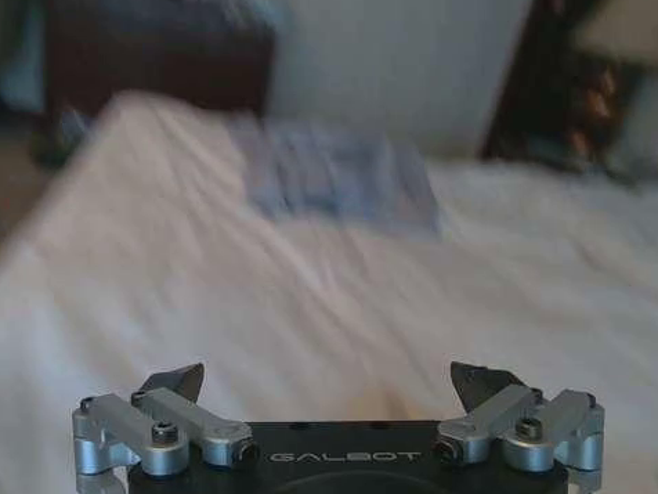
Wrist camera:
depth of the point at (60, 170) (m)	2.6
distance from camera to the point at (422, 407) (m)	0.6
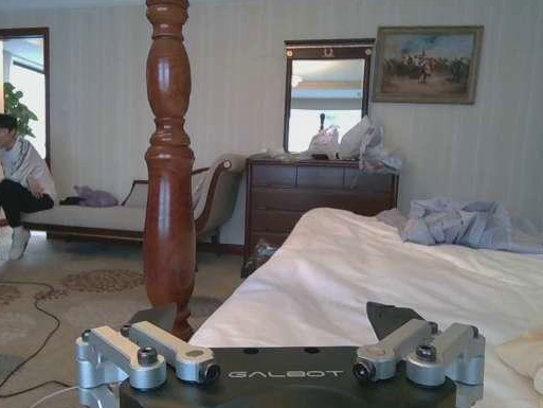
depth of the point at (44, 129) (m)	4.1
distance from camera to the point at (18, 316) (m)	2.1
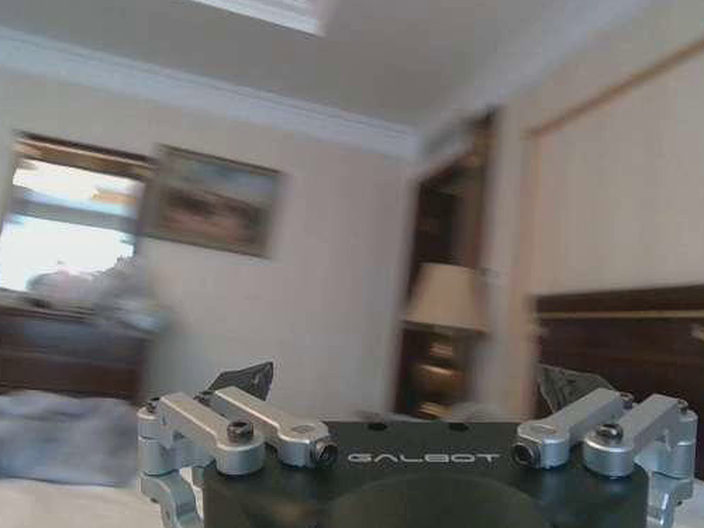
depth of the point at (124, 285) (m)	3.1
distance from camera to the point at (431, 26) (m)	2.7
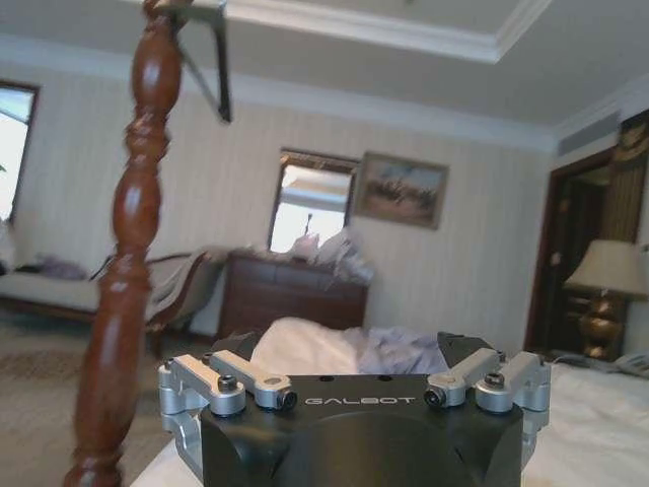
depth of the point at (615, 354) (m)	2.4
distance from camera to the point at (17, 45) (m)	3.8
